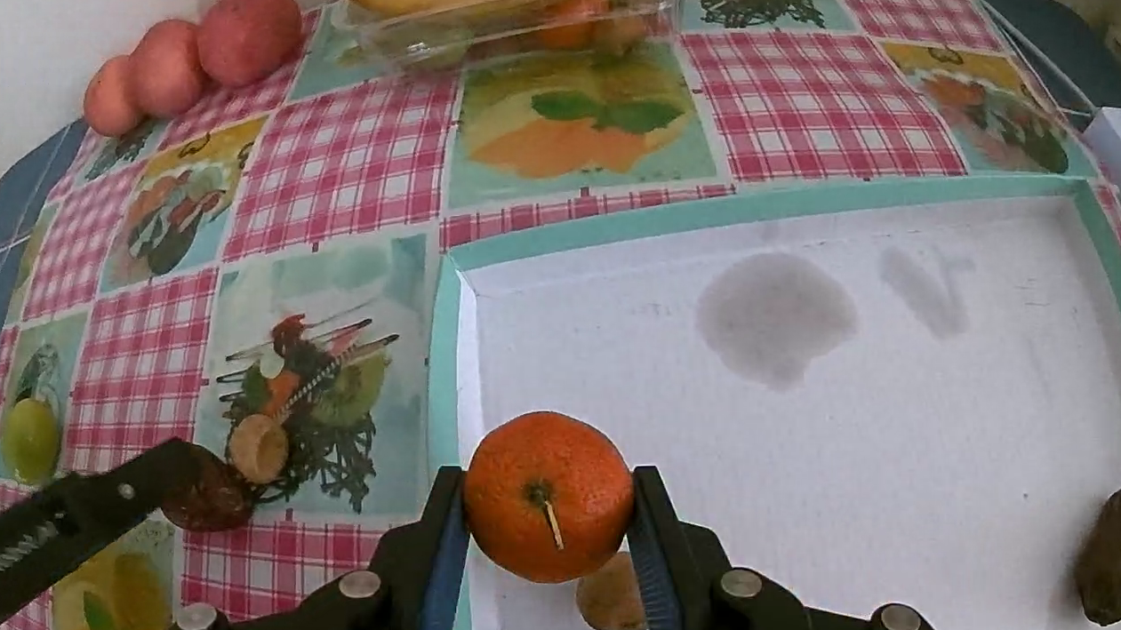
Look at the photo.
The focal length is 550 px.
**Width of the orange at pixel (547, 491) please. Use centimetres. Round it. Don't use digits.**
three centimetres

**How much is the distance from the orange at pixel (547, 491) to the tray at pixel (956, 383)? Use centimetres. Round it. Don't use digits.**
sixteen centimetres

**Which is more close to camera, the tray at pixel (956, 383) or the orange at pixel (547, 491)?**
the orange

